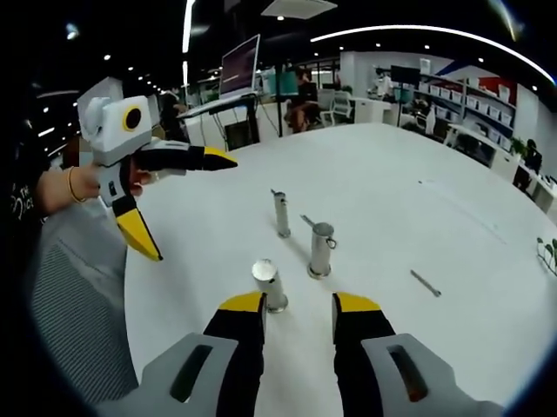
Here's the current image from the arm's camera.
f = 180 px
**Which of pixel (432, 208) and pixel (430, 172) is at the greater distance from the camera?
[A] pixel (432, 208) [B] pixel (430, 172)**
B

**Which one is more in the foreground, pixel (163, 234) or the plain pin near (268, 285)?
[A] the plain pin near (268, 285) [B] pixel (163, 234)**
A

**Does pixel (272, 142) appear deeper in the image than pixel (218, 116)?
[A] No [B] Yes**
A

